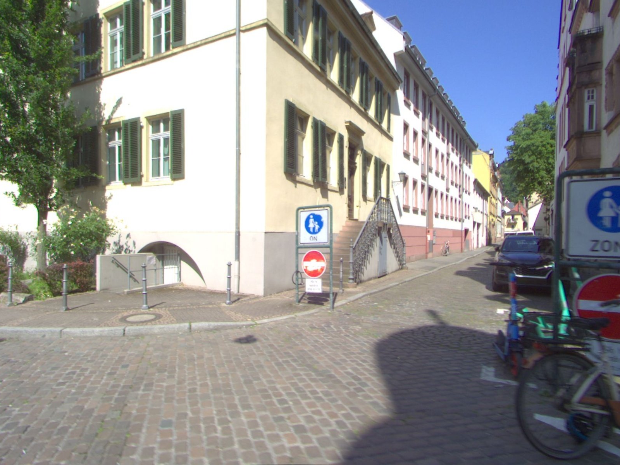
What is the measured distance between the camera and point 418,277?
50.3 ft

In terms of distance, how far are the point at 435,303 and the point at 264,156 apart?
532 centimetres

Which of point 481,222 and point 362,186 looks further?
point 481,222

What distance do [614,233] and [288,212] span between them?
24.3ft

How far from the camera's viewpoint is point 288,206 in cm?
1021

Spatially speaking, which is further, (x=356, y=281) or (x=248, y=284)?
(x=356, y=281)

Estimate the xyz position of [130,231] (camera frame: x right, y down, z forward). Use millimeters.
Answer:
(-5513, -29, 11435)

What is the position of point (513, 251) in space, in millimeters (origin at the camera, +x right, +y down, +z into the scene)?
(6136, 551, 11782)

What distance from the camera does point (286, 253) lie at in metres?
10.1

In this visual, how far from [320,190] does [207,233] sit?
12.7 feet

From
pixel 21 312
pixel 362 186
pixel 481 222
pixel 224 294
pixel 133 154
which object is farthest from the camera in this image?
pixel 481 222

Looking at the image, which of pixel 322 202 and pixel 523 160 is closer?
pixel 322 202

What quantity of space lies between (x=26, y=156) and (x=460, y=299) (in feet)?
39.7

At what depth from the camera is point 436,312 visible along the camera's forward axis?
318 inches

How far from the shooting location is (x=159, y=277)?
37.9ft

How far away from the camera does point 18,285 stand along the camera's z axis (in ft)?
29.2

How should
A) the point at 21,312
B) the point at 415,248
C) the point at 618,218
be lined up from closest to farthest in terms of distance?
the point at 618,218 → the point at 21,312 → the point at 415,248

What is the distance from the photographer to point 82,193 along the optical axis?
1255cm

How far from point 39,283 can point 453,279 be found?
44.2 ft

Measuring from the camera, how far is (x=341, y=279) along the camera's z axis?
37.4 feet

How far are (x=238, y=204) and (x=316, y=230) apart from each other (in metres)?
2.27

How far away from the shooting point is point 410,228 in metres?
22.9

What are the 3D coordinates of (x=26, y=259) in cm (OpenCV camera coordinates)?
(-1105, 102, 1432)
